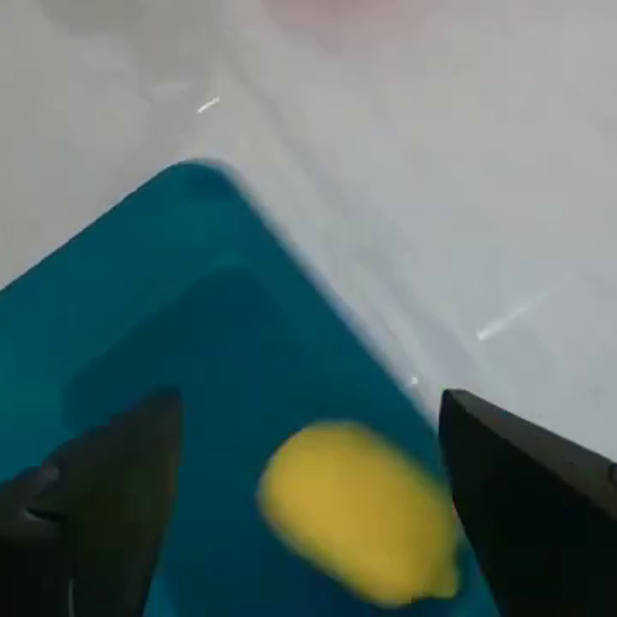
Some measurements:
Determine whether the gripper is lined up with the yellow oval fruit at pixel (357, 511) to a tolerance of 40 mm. No
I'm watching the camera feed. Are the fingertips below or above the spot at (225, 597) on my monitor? Above
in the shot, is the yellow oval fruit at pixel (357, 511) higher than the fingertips No
